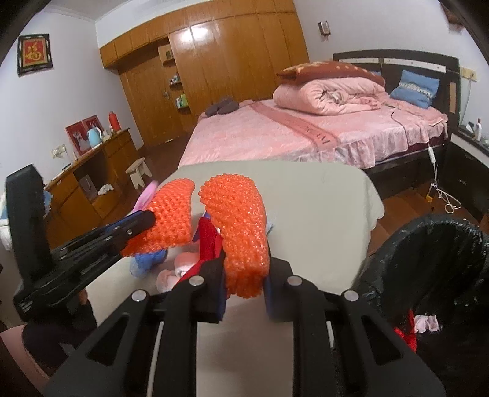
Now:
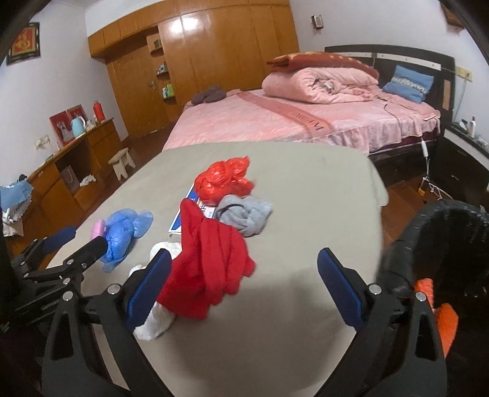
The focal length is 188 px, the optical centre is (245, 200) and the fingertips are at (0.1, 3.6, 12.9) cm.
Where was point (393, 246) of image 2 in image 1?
[369, 259]
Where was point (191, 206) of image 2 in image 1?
[207, 223]
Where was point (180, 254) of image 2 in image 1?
[198, 262]
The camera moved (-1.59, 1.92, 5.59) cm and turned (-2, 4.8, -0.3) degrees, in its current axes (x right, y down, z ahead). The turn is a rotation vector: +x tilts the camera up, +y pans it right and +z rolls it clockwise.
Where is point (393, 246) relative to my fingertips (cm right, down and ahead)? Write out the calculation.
In image 1: (369, 259)
Lens distortion: too large to triangulate
Estimated depth ≈ 14.6 cm
Right of the camera ≈ 15.5 cm
Down from the camera ≈ 4.8 cm
From the fingertips = (right, down, depth) - fingertips = (15.5, 4.8, 14.6) - (0.1, 3.6, 12.9) = (15.4, 1.2, 1.7) cm
If I closed now, would that point be between the fingertips? no
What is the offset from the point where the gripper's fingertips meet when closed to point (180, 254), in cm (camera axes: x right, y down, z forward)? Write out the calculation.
In image 1: (198, 262)
Lens distortion: small
Without the rotation = (198, 262) rotated by (2, -4.8, 0.3) degrees = (181, 256)
Parallax in y = 256 - 254 = 2 px, too small to triangulate
Estimated depth ≈ 16.6 cm
Right of the camera ≈ -6.2 cm
Down from the camera ≈ 5.1 cm
From the fingertips = (right, down, depth) - fingertips = (-6.2, 5.1, 16.6) - (0.1, 3.6, 12.9) = (-6.3, 1.5, 3.7) cm
If I closed now, would that point be between the fingertips? no
